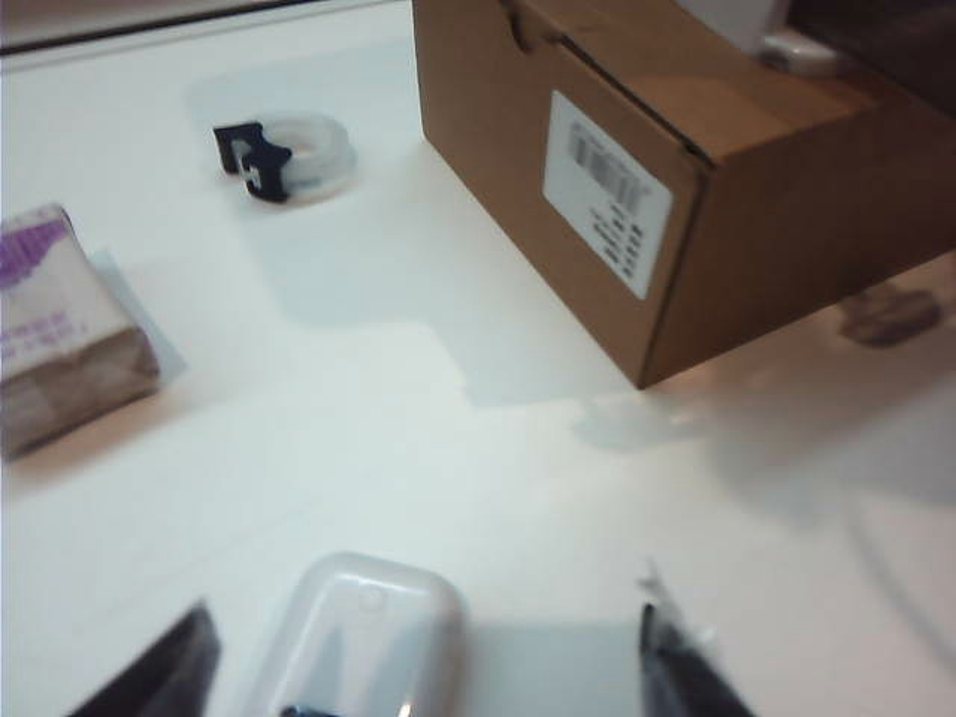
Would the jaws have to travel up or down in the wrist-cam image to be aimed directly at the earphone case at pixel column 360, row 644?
down
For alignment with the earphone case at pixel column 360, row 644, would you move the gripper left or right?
left
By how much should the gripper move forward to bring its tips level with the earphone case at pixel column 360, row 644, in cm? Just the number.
4.1
